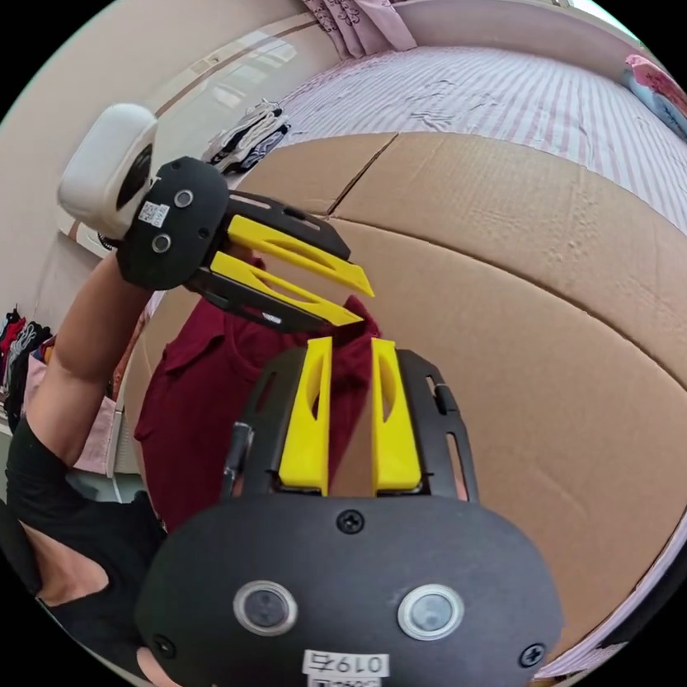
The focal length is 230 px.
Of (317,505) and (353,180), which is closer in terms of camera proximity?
(317,505)

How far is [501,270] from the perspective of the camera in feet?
0.844

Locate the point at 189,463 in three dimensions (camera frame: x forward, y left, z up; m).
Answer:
(0.404, 0.343, -0.263)

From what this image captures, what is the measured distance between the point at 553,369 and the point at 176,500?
0.783m

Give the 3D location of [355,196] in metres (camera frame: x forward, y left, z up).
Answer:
(0.422, -0.024, 0.304)

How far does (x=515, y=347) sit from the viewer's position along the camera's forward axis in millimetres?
228

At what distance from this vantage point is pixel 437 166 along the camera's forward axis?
0.353m

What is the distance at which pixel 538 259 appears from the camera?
9.22 inches

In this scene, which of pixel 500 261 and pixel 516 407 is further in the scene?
pixel 500 261

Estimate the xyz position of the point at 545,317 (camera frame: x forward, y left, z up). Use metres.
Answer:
(0.217, -0.249, 0.032)

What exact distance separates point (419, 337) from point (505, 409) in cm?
13.7

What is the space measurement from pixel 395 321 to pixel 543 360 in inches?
7.79

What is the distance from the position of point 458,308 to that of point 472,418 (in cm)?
13.8

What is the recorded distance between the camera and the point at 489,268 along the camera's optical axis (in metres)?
0.266

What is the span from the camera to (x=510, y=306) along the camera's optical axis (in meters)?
0.242

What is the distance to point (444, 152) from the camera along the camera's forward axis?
355 millimetres

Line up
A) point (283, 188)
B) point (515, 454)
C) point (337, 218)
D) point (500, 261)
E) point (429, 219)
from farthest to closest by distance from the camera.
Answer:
point (283, 188), point (337, 218), point (429, 219), point (500, 261), point (515, 454)

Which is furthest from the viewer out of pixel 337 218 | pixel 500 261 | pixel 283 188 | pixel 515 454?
pixel 283 188

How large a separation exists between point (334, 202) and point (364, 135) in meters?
0.300

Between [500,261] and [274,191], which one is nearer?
[500,261]

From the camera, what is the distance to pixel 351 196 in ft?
1.404

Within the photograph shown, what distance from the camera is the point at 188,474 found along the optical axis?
397 millimetres

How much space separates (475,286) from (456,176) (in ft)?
0.798
